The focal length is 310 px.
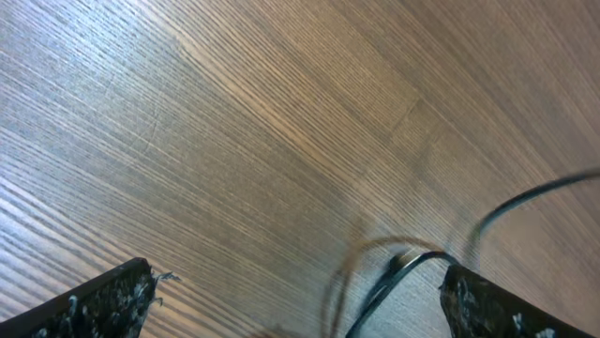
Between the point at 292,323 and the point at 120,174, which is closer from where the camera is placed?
the point at 120,174

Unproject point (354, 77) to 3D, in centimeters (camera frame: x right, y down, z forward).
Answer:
(4.1, -7.0, 23.1)

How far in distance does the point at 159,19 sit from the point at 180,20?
0.012 m

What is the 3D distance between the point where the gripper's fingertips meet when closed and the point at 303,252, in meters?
0.144

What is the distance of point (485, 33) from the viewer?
0.261 metres

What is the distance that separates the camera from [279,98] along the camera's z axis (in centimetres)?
21.6

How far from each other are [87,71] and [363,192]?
0.670 feet

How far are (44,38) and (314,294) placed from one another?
0.808 ft

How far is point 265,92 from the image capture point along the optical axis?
0.699 ft

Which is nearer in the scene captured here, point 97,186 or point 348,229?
point 97,186

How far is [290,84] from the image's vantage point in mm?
217

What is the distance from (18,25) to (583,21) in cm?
45.4

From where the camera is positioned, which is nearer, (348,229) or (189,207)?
(189,207)

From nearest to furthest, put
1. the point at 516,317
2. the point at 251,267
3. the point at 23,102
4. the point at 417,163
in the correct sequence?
the point at 516,317 < the point at 23,102 < the point at 251,267 < the point at 417,163

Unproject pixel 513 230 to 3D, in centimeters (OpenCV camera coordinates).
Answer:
(21.2, 6.0, 30.0)

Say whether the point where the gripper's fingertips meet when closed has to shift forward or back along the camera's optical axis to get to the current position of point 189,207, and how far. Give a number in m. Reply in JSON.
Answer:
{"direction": "forward", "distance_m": 0.112}

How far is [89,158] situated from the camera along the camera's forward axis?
186 millimetres

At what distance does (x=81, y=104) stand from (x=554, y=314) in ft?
1.590

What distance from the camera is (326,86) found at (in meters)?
0.225

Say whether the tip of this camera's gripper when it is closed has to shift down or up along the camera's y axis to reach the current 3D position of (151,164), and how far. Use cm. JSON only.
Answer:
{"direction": "up", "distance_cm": 3.7}

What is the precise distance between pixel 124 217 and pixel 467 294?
19.6 centimetres

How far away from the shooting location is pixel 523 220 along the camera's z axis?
30.2cm

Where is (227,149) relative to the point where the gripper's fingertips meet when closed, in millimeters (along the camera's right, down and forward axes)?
(-49, -48, 115)

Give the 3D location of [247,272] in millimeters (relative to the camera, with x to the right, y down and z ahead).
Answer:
(-39, 76, 225)

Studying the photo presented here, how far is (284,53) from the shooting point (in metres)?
0.213

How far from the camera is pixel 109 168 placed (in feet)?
0.624

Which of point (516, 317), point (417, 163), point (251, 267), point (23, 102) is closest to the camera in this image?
point (516, 317)
